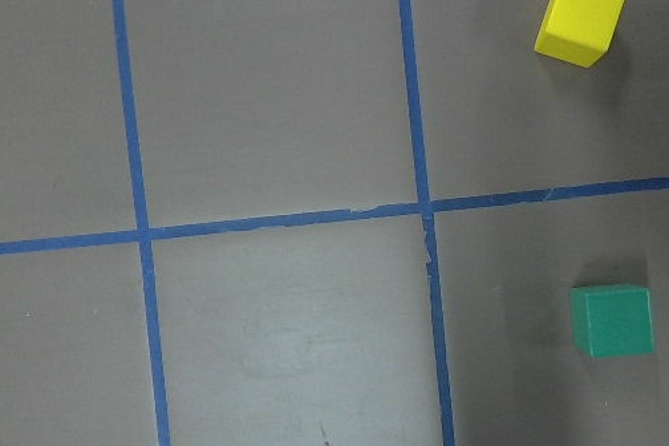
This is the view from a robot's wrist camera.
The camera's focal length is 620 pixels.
The breadth of the green block is about 2.4 inches.
The distance from the camera to the green block is 18.3 inches.
